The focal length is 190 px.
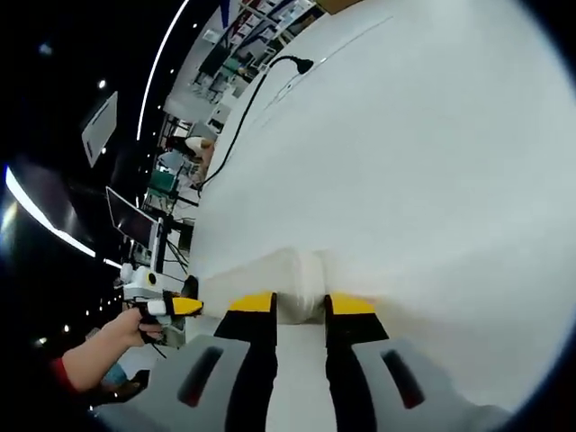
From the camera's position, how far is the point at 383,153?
12.9 cm

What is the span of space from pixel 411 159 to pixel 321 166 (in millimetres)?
88

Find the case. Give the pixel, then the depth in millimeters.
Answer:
(283, 274), 119 millimeters

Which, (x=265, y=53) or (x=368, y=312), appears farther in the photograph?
(x=265, y=53)

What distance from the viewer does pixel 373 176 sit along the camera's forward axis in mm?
131

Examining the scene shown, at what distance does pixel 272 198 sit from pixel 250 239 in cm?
6.0

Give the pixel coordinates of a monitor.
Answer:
(136, 238)

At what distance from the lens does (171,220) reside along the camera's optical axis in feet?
2.00

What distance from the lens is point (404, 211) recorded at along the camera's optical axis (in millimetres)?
106

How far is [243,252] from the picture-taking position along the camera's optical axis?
0.791 ft

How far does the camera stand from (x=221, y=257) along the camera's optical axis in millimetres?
293

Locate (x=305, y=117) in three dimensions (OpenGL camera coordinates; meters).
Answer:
(0.009, 0.124, -0.234)

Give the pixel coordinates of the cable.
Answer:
(247,108)

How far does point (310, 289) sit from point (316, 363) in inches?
2.69

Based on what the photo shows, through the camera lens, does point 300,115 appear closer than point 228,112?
Yes

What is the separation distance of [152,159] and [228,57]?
420.2cm

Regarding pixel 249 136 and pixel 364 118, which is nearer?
pixel 364 118

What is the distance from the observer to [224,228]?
1.057ft

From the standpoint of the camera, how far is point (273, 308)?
0.301 feet

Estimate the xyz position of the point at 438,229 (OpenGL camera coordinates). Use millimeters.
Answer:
(79, -12, -85)
